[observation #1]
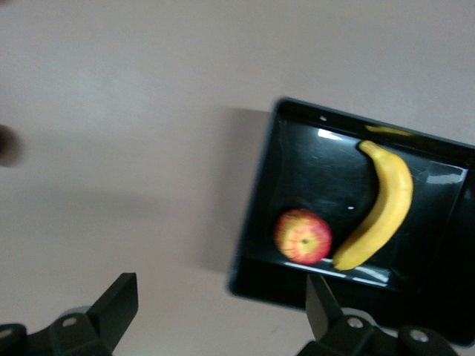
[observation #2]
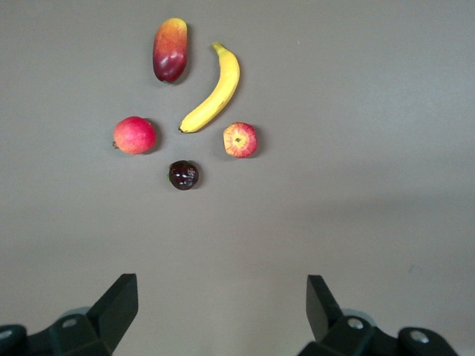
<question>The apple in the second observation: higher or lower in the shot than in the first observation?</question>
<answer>Higher.</answer>
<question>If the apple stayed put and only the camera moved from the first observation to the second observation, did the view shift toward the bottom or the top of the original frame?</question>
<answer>The bottom.</answer>
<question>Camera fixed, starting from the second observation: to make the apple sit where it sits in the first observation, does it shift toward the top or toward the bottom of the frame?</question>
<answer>Toward the bottom.</answer>
